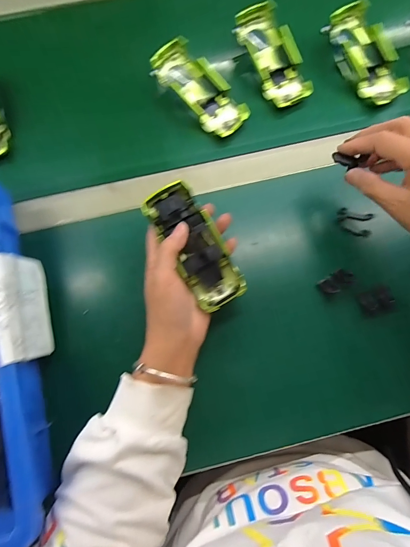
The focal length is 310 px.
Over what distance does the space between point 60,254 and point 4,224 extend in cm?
7.1

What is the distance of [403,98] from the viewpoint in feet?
1.39

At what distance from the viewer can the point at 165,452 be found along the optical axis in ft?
0.90

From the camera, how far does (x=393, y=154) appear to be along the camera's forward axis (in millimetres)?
268

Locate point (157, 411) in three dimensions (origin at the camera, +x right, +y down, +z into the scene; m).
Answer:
(-0.042, 0.121, 0.272)

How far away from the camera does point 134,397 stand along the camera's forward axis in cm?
27.4

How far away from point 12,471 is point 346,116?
1.790 feet

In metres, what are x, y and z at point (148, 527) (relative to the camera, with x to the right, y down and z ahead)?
(-0.048, 0.214, 0.260)

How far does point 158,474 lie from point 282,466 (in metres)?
0.15

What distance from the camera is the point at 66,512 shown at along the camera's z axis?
0.835 ft

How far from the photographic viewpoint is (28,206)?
356 mm

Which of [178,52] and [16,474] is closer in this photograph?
[16,474]

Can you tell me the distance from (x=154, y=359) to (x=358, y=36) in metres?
0.50

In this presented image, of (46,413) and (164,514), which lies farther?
(46,413)

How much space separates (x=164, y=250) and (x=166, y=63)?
0.924ft

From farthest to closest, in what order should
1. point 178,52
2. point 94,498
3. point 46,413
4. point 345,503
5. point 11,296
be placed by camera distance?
point 178,52 > point 46,413 > point 11,296 > point 94,498 > point 345,503

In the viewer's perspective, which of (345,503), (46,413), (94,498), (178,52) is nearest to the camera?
(345,503)

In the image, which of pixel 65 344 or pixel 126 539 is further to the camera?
pixel 65 344

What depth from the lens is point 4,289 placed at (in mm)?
282

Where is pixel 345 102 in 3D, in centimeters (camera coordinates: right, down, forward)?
(19.4, -23.6, 42.6)

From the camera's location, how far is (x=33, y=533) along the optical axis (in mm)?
239

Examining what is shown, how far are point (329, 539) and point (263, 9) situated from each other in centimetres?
56.1

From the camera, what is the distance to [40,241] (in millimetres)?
365
